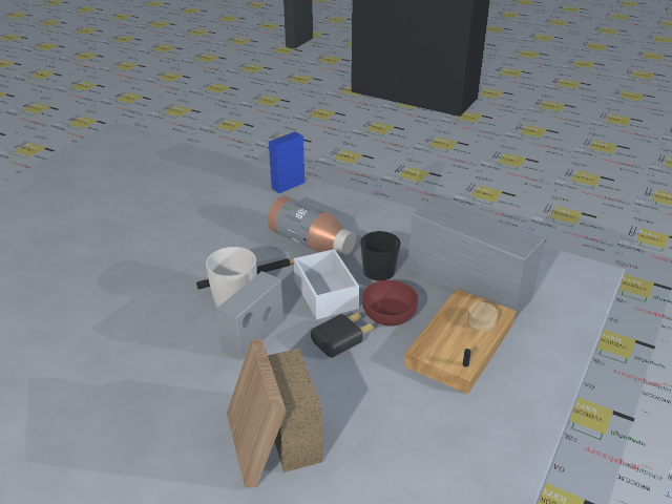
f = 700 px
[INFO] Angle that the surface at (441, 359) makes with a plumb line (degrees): 90
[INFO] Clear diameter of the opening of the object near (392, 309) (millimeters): 60
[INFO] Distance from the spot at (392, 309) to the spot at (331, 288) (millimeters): 79
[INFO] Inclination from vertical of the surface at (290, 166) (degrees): 0
